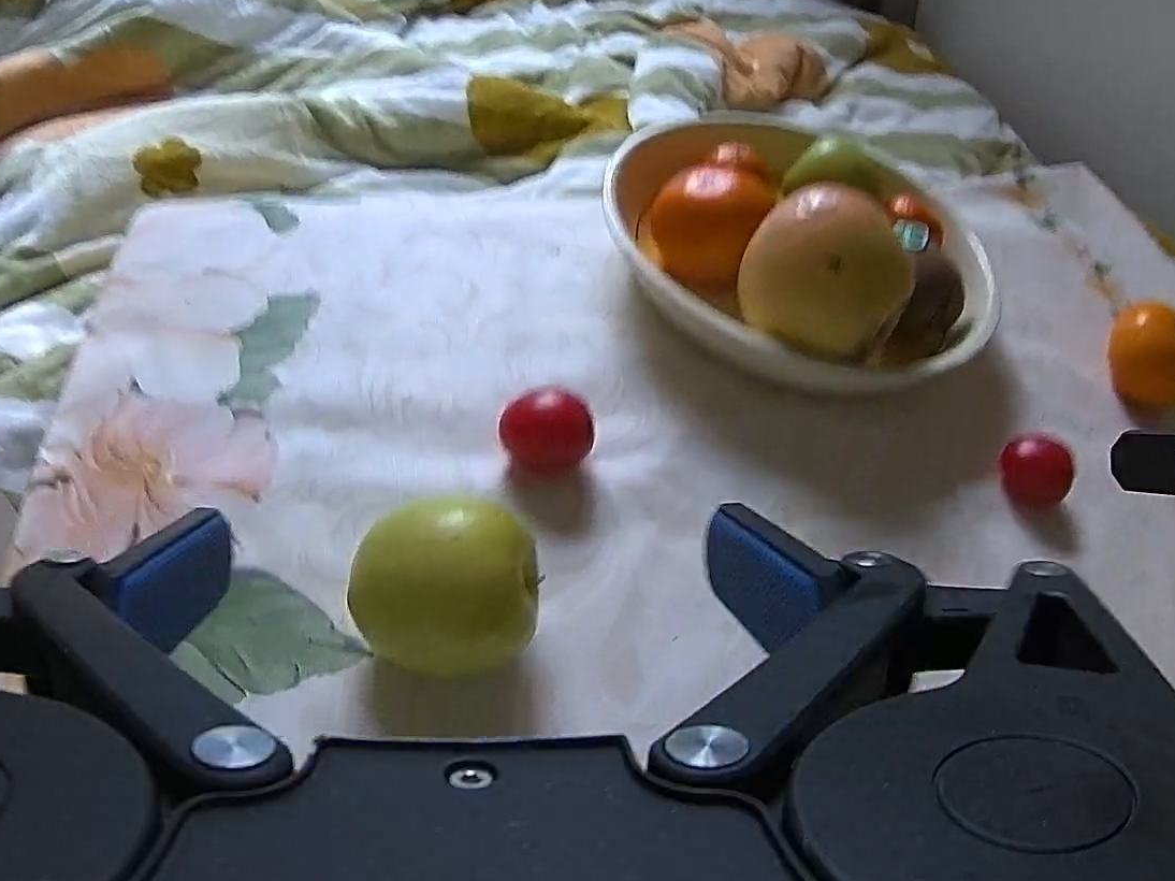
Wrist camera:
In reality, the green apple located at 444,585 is 5 cm wide.
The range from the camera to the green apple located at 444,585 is 19 cm.
